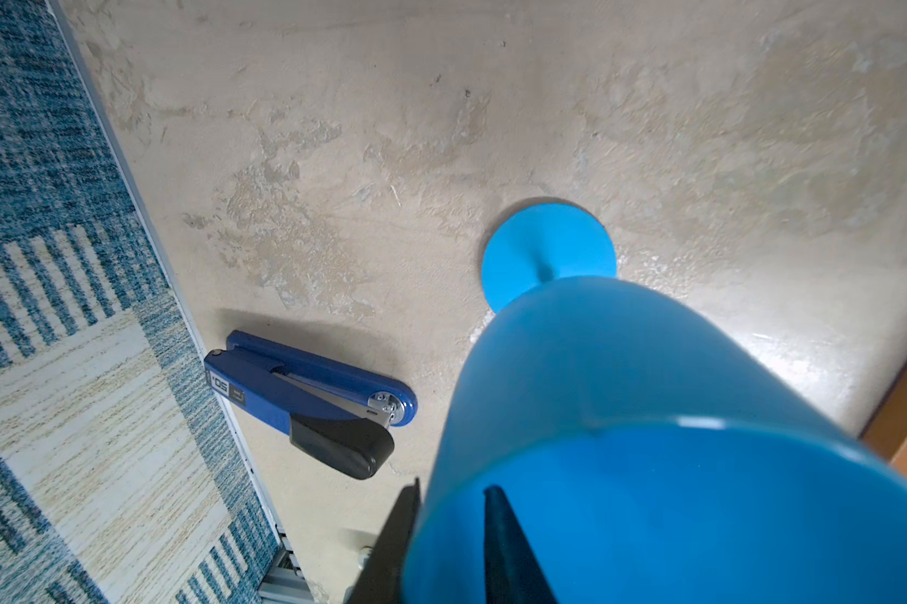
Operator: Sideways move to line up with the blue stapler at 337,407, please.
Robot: left: 3.2 inches
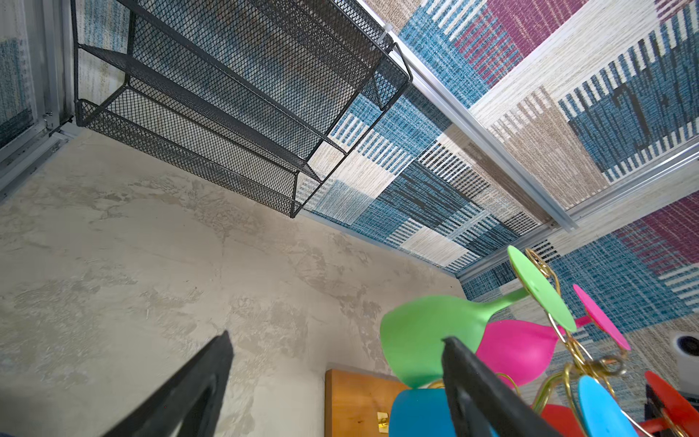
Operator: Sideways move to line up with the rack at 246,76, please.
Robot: left: 6.2 inches
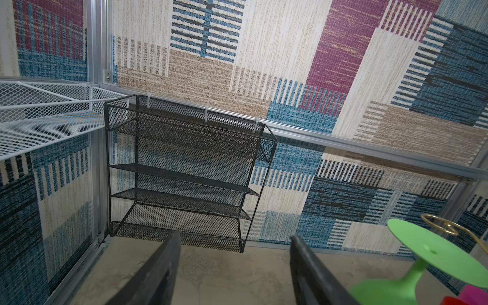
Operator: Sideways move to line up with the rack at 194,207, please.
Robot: left: 4.8 inches
